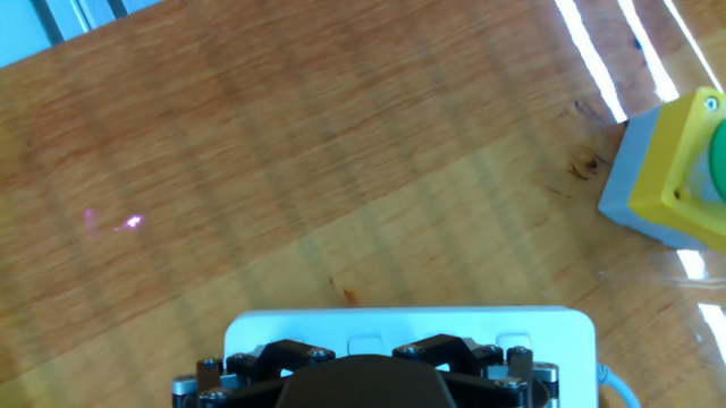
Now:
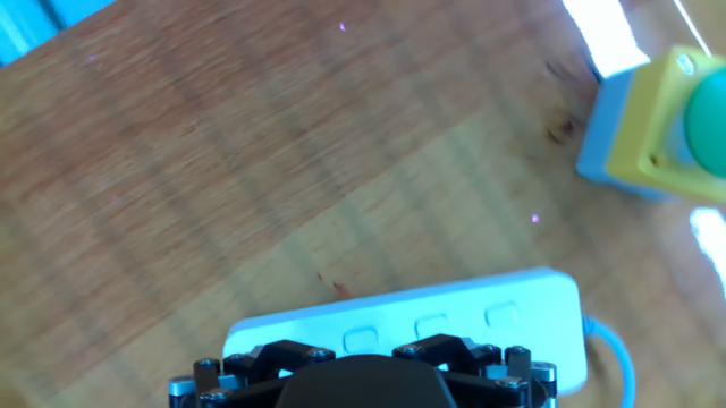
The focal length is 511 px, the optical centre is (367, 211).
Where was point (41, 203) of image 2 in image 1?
[74, 170]
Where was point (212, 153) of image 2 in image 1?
[244, 145]
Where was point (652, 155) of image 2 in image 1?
[676, 190]
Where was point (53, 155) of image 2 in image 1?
[94, 127]
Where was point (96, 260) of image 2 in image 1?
[116, 232]
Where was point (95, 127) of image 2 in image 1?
[138, 106]
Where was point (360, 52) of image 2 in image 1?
[397, 69]
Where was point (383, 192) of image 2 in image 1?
[404, 204]
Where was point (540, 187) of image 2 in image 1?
[561, 220]
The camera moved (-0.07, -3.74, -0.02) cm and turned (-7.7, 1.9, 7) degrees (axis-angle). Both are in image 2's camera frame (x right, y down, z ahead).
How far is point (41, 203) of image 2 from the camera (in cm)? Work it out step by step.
Match in image 1: (74, 170)
Lens distortion: small
With the camera's turn undone = (74, 170) rotated by (7.7, -1.9, -7) degrees = (39, 137)
Shift in y = 137 - 203 = -66 px
Pixels from centre = 137 - 211 = -74 px
Depth = (focal length · move down - pixels from centre · move ahead) / shift = (511 · (-3.74) - (-74) · (-0.02)) / (-66) = (-1911.14 - 1.48) / (-66) = -1912.62 / (-66) = 29.0 cm
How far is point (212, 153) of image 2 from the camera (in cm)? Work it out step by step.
Match in image 1: (244, 145)
Lens distortion: small
With the camera's turn undone = (244, 145) rotated by (7.7, -1.9, -7) degrees = (211, 90)
Shift in y = 90 - 153 = -63 px
Pixels from centre = 90 - 211 = -121 px
Depth = (focal length · move down - pixels from centre · move ahead) / shift = (511 · (-3.74) - (-121) · (-0.02)) / (-63) = (-1911.14 - 2.42) / (-63) = -1913.56 / (-63) = 30.4 cm
